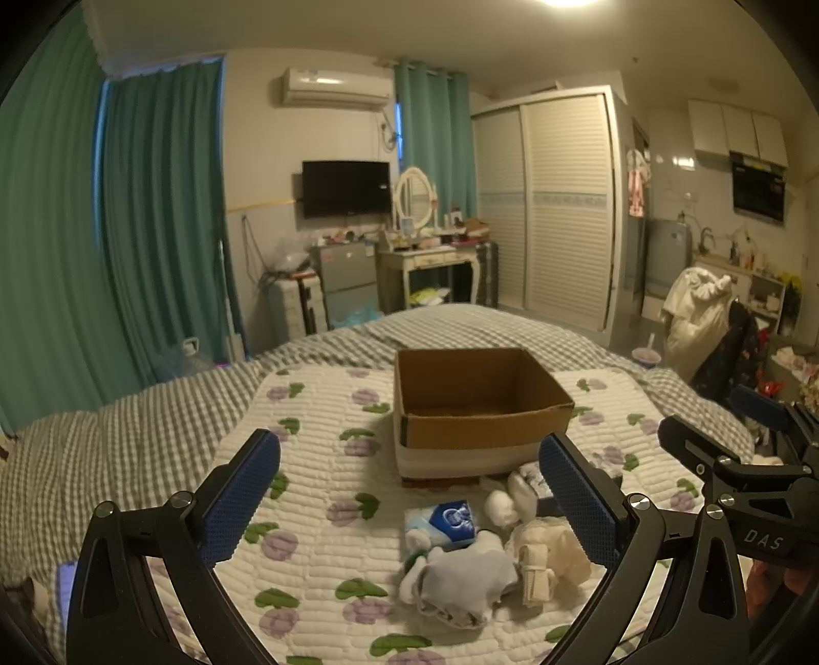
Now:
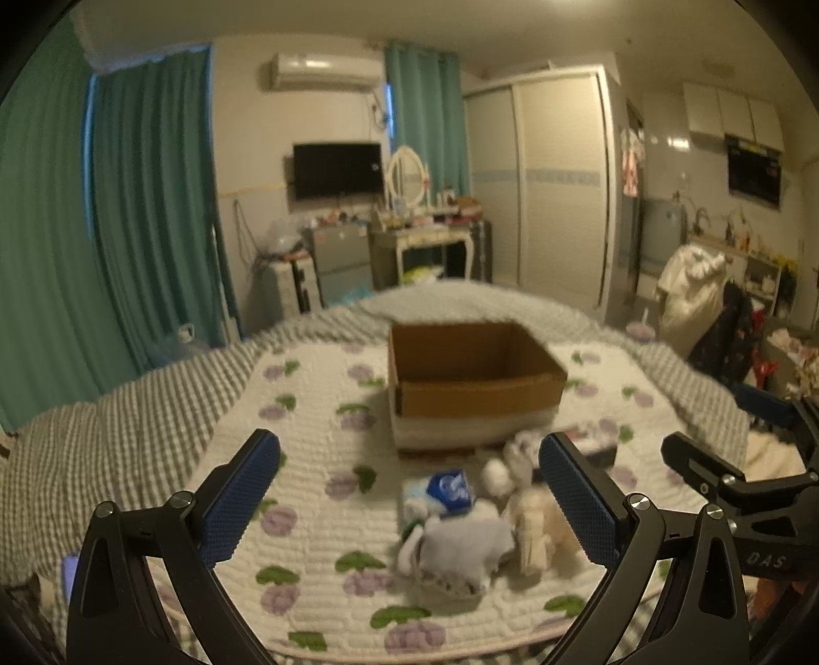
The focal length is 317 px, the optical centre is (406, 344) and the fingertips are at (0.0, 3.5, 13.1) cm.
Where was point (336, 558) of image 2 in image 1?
[337, 585]
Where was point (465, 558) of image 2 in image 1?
[468, 590]
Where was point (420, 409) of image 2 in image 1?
[425, 438]
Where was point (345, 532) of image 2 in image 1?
[346, 560]
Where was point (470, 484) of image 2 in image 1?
[473, 515]
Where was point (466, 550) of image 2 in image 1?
[468, 582]
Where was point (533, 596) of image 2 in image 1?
[534, 627]
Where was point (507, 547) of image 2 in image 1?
[509, 579]
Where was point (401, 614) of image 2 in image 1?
[401, 642]
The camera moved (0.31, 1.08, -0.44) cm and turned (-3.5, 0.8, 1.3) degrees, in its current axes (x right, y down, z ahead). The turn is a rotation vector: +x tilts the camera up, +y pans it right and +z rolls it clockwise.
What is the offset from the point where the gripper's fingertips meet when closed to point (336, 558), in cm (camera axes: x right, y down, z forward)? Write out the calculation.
Match in image 1: (337, 585)
Lens distortion: too large to triangulate
Estimated depth ≈ 26.7 cm
Right of the camera ≈ -7.2 cm
Down from the camera ≈ 22.2 cm
From the fingertips = (right, down, depth) − fingertips = (-7.2, 22.2, 26.7) − (0.0, 3.5, 13.1) = (-7.2, 18.7, 13.6) cm
If I closed now, would that point be between the fingertips? no
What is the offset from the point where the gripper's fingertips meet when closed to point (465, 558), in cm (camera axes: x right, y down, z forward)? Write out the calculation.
Match in image 1: (468, 590)
Lens distortion: too large to triangulate
Estimated depth ≈ 20.5 cm
Right of the camera ≈ 4.7 cm
Down from the camera ≈ 16.9 cm
From the fingertips = (right, down, depth) − fingertips = (4.7, 16.9, 20.5) − (0.0, 3.5, 13.1) = (4.7, 13.4, 7.4) cm
If I closed now, would that point be between the fingertips? no
